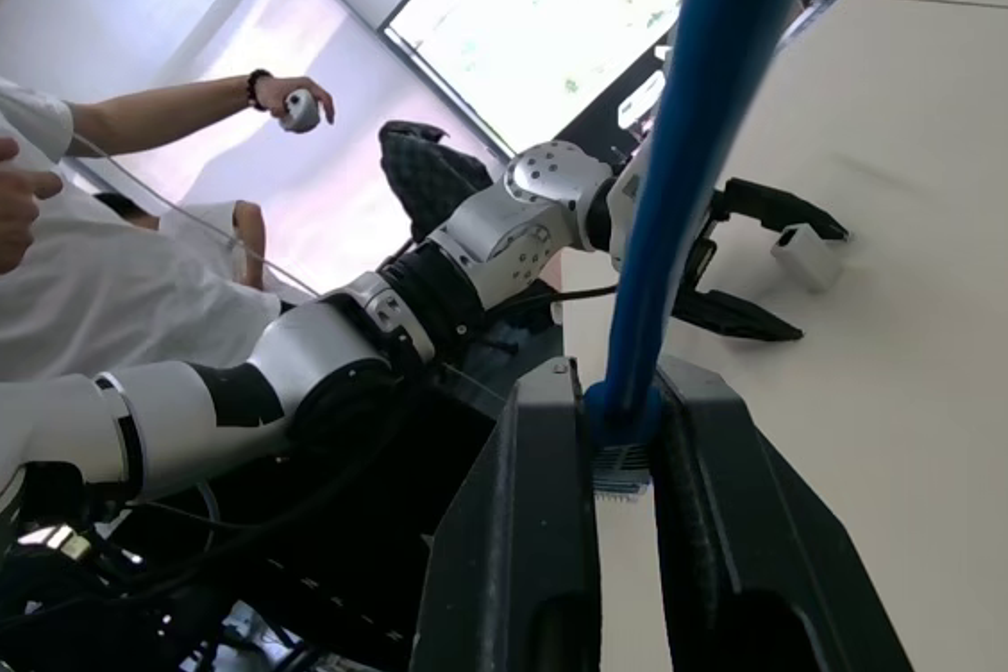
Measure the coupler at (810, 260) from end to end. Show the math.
Real span ≈ 3.8 cm
Edges: (781, 233), (833, 282)
Apparent span = √((833 − 781)² + (282 − 233)²) = 71 px
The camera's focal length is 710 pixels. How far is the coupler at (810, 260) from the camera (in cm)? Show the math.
Distance = focal length × real span ÷ apparent span = 710 × 3.8 ÷ 71 = 38.0 cm
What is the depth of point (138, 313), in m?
0.850
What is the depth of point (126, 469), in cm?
32.3
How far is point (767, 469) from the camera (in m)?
0.069
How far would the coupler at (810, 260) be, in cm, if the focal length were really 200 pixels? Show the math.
Distance = focal length × real span ÷ apparent span = 200 × 3.8 ÷ 71 = 10.7 cm
